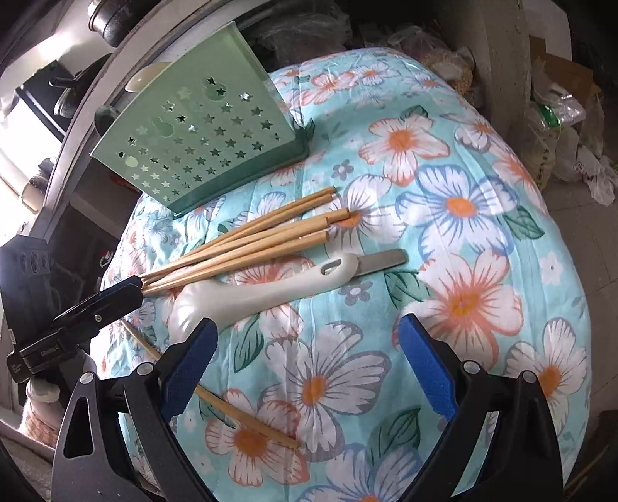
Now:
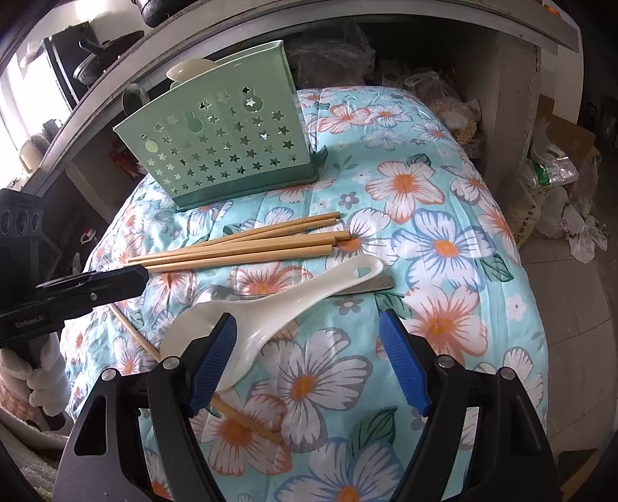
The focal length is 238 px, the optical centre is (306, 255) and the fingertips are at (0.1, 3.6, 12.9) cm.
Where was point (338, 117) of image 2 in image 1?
[320, 87]
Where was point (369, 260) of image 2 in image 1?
[374, 235]
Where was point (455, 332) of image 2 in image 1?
[483, 309]
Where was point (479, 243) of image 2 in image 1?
[499, 196]
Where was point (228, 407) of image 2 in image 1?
[242, 415]
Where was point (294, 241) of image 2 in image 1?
[287, 228]
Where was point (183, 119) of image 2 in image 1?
[153, 127]
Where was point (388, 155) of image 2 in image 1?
[379, 113]
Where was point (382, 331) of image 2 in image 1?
[403, 334]
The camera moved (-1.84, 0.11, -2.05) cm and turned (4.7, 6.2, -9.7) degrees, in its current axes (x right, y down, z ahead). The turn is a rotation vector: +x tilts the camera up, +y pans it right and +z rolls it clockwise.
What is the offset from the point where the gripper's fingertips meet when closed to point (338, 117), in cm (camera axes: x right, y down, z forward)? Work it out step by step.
Match in image 1: (320, 87)
Lens distortion: too large to triangulate
Depth ≈ 27.1 cm
Right of the camera ≈ 4.2 cm
Down from the camera ≈ -17.9 cm
Offset = (right, down, depth) - fingertips = (4.2, -17.9, 27.1) - (0.1, 3.6, 12.9) = (4.1, -21.5, 14.2) cm
Between the fingers? no
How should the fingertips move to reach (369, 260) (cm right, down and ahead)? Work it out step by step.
Match in image 1: (374, 235)
Lens distortion: small
Corrected for the turn = (374, 235) rotated by (-4.7, -6.2, 9.7) degrees = (348, 264)
Disparity in x = 348 - 369 = -21 px
Pixels from centre = 348 - 306 = 42 px
Depth = (focal length × move right - pixels from centre × move ahead) / disparity = (238 × (-1.84) - 42 × (-2.05)) / (-21) = (-437.92 - (-86.1)) / (-21) = -351.82 / (-21) = 16.8 cm
Right of the camera ≈ 4.6 cm
Down from the camera ≈ 0.4 cm
Offset = (right, down, depth) - fingertips = (4.6, 0.4, 16.8) - (0.1, 3.6, 12.9) = (4.5, -3.2, 3.9) cm
Between the fingers? no
